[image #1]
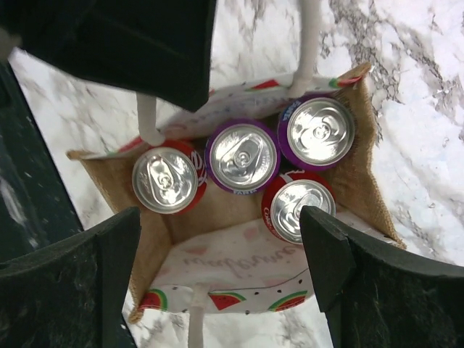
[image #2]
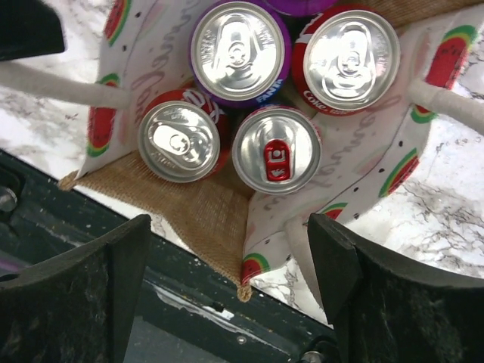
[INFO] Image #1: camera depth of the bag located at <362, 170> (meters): 0.209
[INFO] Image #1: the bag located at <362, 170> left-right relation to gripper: right
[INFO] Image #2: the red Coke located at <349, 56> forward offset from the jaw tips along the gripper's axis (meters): 0.081
